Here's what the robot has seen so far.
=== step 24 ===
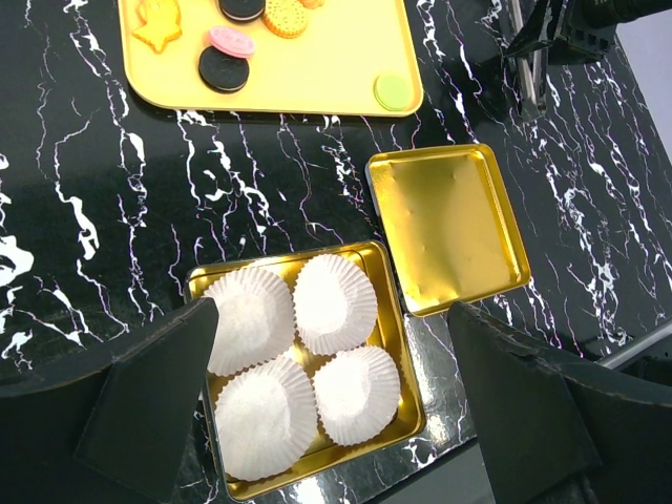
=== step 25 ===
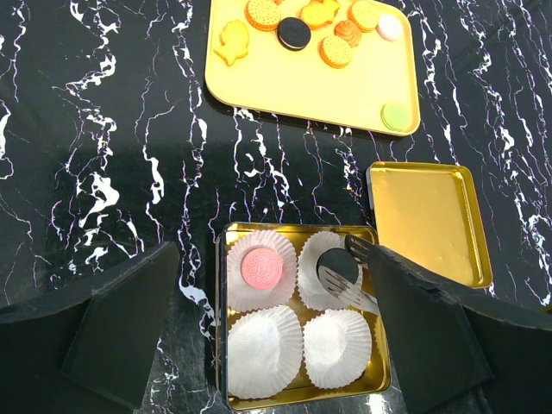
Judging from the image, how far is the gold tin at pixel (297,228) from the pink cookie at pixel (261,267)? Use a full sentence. The distance of the gold tin at pixel (297,228) from the pink cookie at pixel (261,267) is about 0.057 m.
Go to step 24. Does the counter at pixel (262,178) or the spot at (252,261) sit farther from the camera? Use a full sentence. Of the counter at pixel (262,178) and the spot at (252,261), the more remote from the camera is the counter at pixel (262,178).
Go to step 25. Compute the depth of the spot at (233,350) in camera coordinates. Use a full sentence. From where the picture was taken, the spot at (233,350) is about 0.323 m away.
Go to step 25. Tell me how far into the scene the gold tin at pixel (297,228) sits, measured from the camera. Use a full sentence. The distance between the lens and the gold tin at pixel (297,228) is 0.361 m.
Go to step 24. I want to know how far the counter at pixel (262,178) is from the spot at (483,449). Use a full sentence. The distance of the counter at pixel (262,178) from the spot at (483,449) is about 0.322 m.
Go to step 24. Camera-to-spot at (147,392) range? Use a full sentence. In camera coordinates, the spot at (147,392) has a depth of 0.096 m.
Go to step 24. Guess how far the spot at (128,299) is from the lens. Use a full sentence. The estimated depth of the spot at (128,299) from the camera is 0.326 m.
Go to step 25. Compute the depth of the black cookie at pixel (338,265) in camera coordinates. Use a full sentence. The depth at the black cookie at pixel (338,265) is 0.352 m.
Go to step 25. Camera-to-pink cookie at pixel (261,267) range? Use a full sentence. The photo places the pink cookie at pixel (261,267) at a depth of 0.358 m.
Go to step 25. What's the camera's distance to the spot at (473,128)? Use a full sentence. The spot at (473,128) lies at roughly 0.532 m from the camera.
